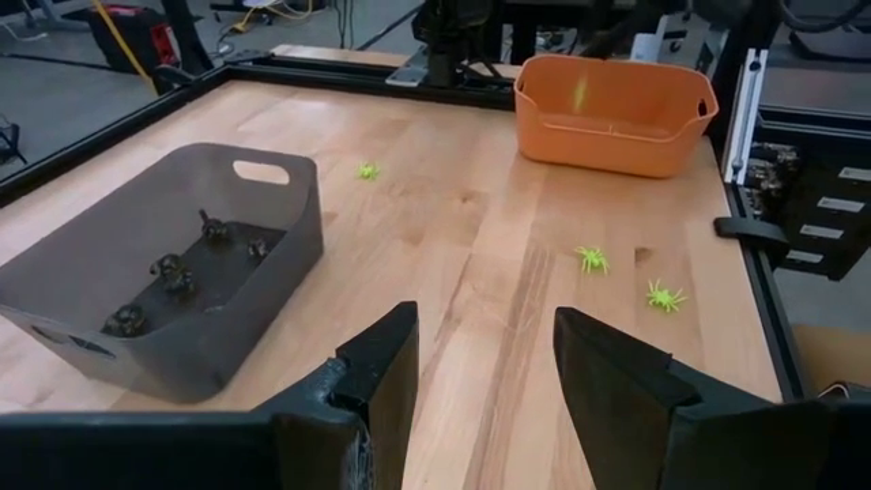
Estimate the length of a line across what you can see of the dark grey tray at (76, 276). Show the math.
Actual span ≈ 20.4 cm
Edge pixels: (81, 370), (243, 148)
Span in pixels = √((243 − 81)² + (370 − 148)²) = 275 px
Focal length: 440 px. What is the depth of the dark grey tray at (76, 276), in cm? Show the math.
Distance = focal length × actual span / span in pixels = 440 × 20.4 / 275 = 32.6 cm
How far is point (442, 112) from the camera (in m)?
0.620
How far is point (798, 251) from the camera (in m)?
0.597
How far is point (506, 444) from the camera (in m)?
0.264
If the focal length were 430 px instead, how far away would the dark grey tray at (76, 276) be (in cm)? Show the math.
Distance = focal length × actual span / span in pixels = 430 × 20.4 / 275 = 31.9 cm
